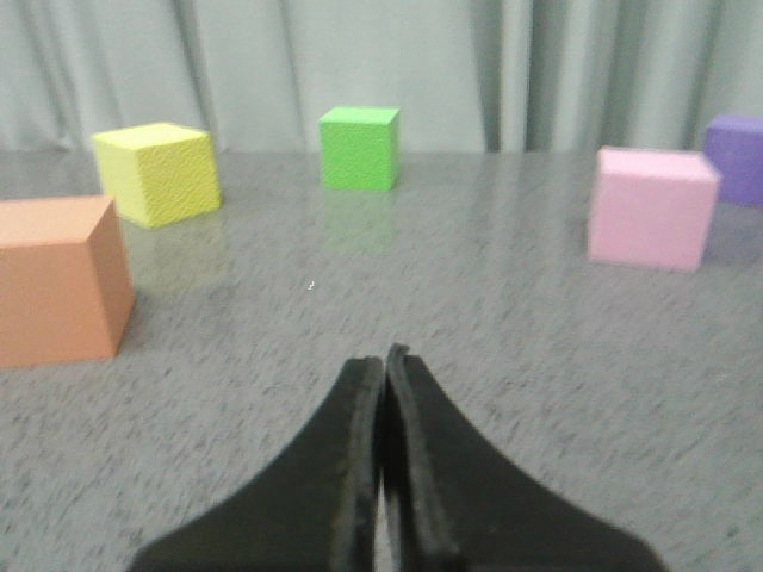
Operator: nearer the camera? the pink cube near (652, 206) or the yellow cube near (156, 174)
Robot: pink cube
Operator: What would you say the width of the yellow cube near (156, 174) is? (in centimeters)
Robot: 8.7
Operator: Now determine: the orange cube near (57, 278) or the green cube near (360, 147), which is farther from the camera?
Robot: green cube
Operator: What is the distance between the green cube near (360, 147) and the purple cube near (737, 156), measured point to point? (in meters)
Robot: 0.300
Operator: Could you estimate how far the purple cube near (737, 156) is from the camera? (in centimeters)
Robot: 46.6
